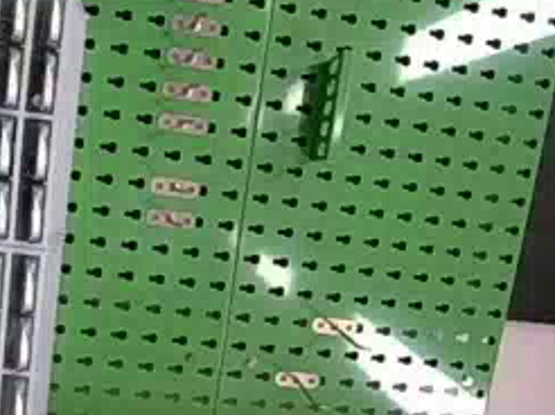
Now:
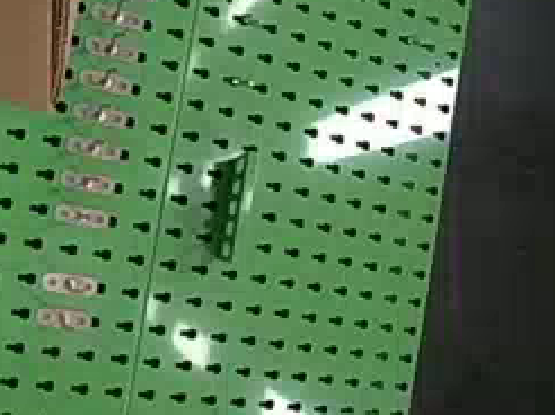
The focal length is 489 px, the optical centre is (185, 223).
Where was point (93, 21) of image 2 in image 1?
out of view
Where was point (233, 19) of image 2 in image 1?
out of view
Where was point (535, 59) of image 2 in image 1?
out of view
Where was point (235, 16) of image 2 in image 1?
out of view
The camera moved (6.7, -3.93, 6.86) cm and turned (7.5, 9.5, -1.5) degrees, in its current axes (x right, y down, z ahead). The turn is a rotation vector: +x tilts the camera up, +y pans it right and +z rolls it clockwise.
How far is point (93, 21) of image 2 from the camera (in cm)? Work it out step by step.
Match in image 1: out of view, so can't triangulate
Depth ≈ 70.4 cm
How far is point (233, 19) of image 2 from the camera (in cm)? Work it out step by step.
Match in image 1: out of view, so can't triangulate
Depth ≈ 75.6 cm
